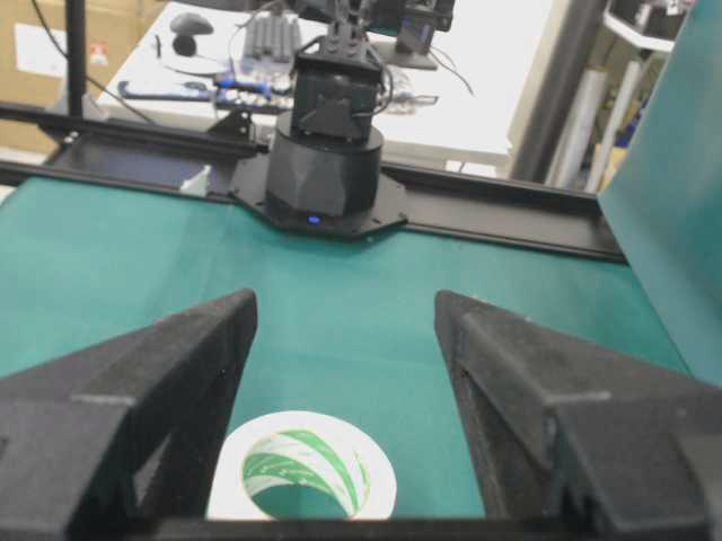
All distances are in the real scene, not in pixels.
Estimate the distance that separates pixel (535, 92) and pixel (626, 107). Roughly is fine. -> About 40 cm.
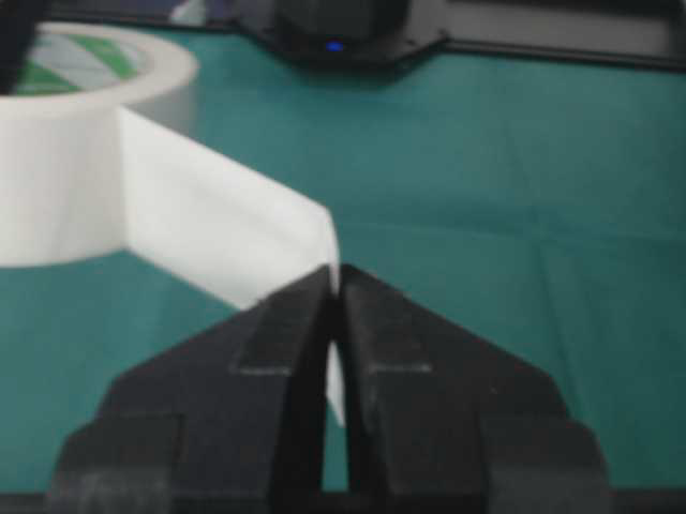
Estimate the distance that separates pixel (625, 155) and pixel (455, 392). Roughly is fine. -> About 58 cm.
